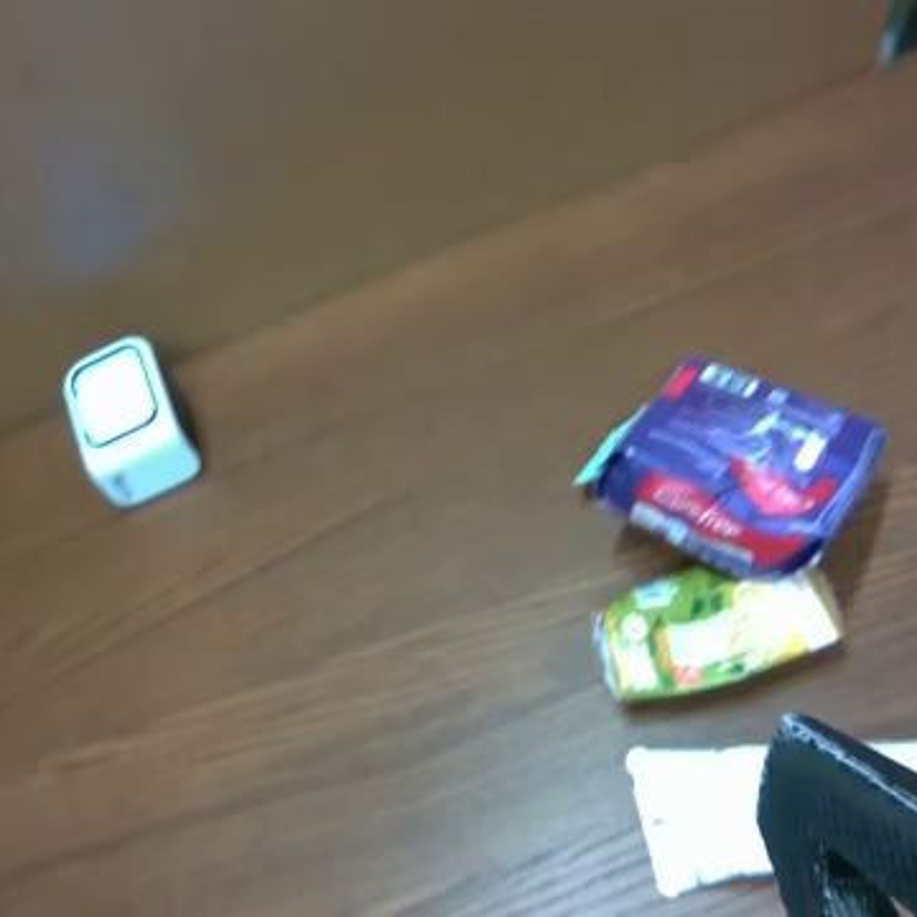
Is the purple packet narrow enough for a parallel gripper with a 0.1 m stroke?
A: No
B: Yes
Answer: A
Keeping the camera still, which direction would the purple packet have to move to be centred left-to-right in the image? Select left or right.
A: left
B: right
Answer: A
